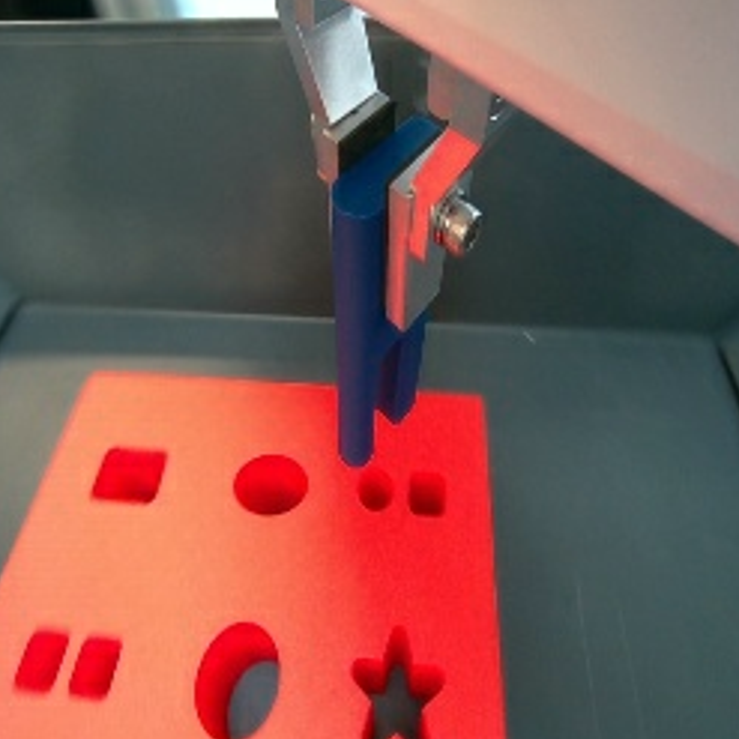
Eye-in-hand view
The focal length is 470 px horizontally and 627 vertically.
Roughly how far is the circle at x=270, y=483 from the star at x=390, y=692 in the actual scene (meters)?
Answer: My estimate is 0.101 m.
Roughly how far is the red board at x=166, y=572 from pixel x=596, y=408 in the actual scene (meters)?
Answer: My estimate is 0.269 m.
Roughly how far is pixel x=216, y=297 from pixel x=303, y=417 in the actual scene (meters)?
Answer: My estimate is 0.142 m.
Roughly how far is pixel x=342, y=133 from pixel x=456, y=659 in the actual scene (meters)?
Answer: My estimate is 0.160 m.
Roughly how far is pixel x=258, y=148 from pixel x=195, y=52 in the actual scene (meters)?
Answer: My estimate is 0.053 m.
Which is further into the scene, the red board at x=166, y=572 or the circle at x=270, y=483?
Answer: The circle is more distant.
